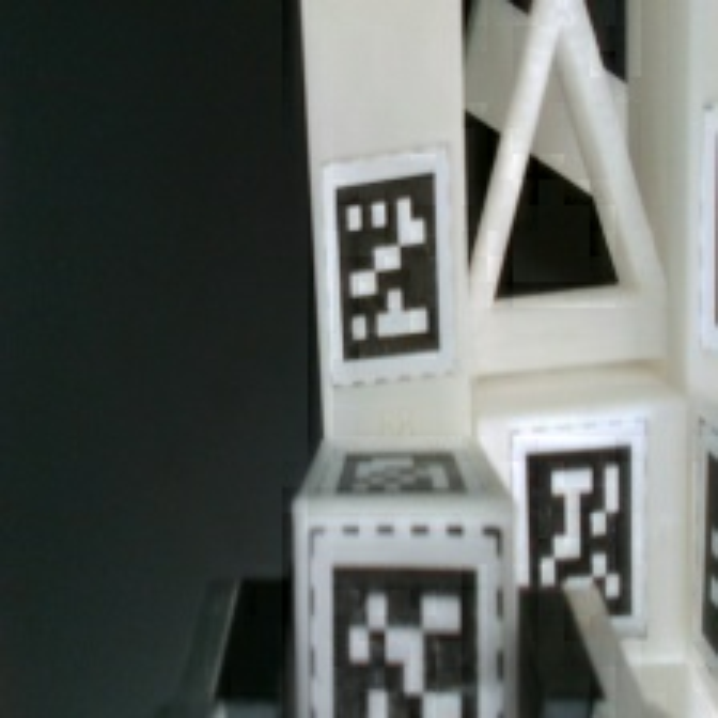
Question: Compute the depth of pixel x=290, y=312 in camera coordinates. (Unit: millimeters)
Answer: About 206 mm.

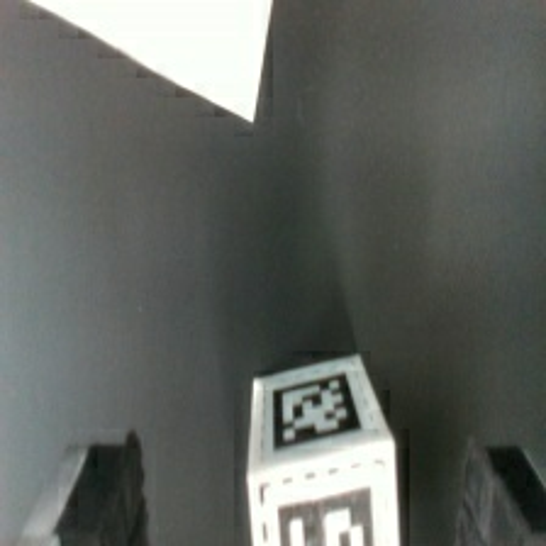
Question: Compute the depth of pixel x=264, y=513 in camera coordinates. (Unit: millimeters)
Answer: About 81 mm.

